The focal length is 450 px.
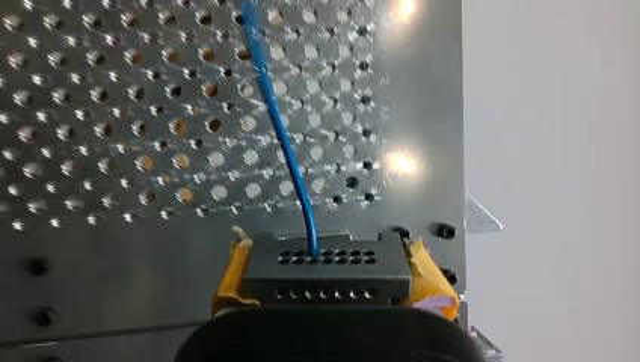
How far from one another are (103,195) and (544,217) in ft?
0.939

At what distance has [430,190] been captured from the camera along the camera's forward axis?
0.284m

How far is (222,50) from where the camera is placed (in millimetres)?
260

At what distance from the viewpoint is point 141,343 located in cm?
27.1

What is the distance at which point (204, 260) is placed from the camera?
0.889 feet

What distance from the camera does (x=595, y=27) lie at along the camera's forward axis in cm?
30.6

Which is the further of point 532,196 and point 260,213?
point 532,196

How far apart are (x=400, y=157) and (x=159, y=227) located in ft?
0.492

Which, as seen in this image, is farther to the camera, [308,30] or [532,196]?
[532,196]

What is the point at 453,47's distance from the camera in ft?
0.909

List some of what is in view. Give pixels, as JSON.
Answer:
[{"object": "grey connector block", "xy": [325, 257]}, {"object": "blue cable", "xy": [283, 142]}]

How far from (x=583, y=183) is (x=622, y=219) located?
4.3 cm

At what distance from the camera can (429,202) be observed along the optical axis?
0.935 ft

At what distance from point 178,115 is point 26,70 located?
83mm

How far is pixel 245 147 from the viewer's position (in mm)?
267

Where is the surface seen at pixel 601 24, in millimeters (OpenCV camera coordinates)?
(188, -114, 306)

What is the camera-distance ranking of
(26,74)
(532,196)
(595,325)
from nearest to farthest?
(26,74)
(532,196)
(595,325)

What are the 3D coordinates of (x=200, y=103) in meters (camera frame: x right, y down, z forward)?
(-0.070, -0.052, 0.261)
